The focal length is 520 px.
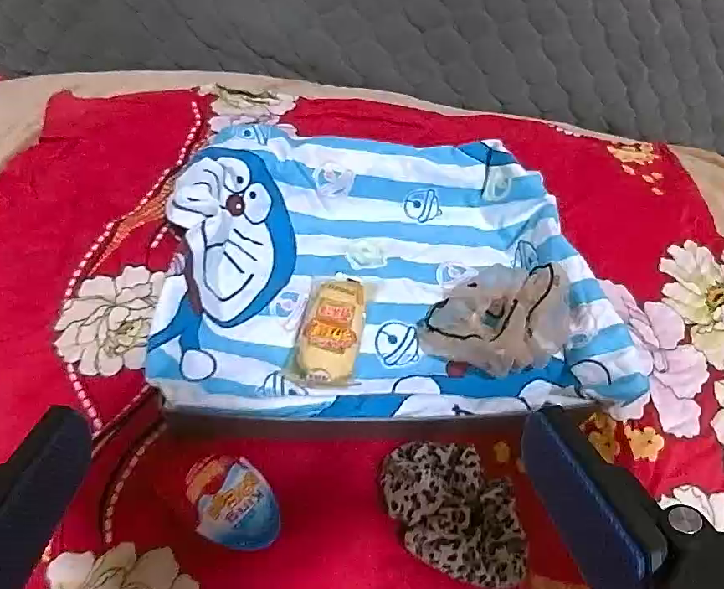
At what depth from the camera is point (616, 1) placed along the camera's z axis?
0.581 m

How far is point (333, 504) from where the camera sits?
30.5cm

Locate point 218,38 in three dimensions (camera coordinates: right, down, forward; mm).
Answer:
(-175, -321, 575)

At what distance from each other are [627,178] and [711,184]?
234mm

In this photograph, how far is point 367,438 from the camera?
333mm

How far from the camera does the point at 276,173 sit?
434 millimetres

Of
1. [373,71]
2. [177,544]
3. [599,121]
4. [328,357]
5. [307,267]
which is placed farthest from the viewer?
[599,121]

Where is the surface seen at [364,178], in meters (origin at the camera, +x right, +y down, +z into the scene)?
(0.003, -0.102, 0.450)

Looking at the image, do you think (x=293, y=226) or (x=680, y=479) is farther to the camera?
(x=293, y=226)

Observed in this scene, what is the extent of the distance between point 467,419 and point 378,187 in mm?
227

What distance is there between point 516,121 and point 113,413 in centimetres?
54.8

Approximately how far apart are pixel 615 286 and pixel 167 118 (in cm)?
47.9

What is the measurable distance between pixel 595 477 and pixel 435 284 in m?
0.341

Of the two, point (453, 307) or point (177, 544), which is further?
point (453, 307)

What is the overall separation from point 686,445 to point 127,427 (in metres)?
0.413

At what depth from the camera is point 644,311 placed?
17.12 inches

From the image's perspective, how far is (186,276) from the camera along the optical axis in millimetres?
336

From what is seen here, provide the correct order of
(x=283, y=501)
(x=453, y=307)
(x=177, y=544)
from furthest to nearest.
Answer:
1. (x=453, y=307)
2. (x=283, y=501)
3. (x=177, y=544)

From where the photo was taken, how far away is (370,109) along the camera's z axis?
569 mm

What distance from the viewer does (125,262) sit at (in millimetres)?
370

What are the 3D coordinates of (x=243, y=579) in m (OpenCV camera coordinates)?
(-0.065, 0.169, 0.266)

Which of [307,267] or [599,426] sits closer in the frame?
[599,426]

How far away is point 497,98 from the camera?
67.4cm
